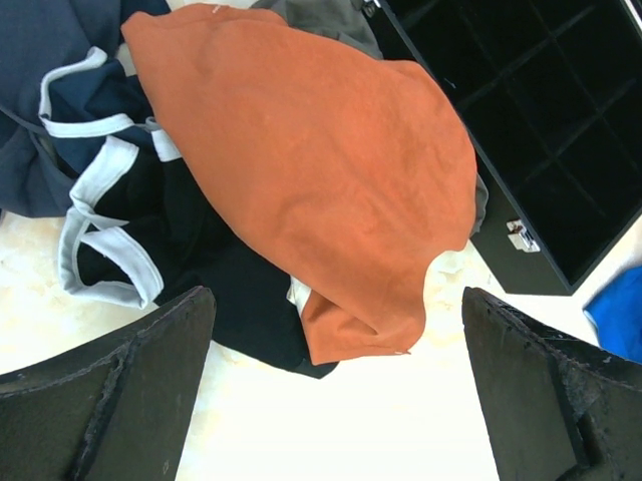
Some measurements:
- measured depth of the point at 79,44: 28 cm.
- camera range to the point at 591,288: 45 cm.
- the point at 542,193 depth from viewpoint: 37 cm.
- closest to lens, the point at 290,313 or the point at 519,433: The point at 519,433.
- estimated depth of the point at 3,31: 27 cm.
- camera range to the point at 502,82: 37 cm.
